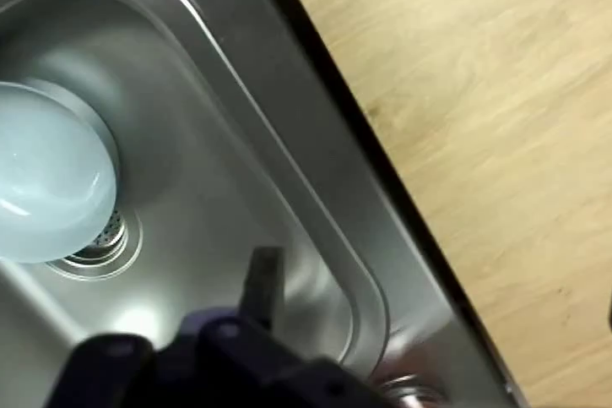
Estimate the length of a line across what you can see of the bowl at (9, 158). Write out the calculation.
Physical size ≈ 16.9 cm
Edges: (11, 83), (11, 260)
Apparent size = 260 - 83 = 177 px
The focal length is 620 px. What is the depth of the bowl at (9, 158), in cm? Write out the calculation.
Depth = focal length × physical size / apparent size = 620 × 16.9 / 177 = 59.2 cm
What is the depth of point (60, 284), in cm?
66.8
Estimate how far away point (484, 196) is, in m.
0.512
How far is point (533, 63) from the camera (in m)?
0.475
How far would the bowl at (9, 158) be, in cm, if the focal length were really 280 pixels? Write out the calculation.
Depth = focal length × physical size / apparent size = 280 × 16.9 / 177 = 26.7 cm
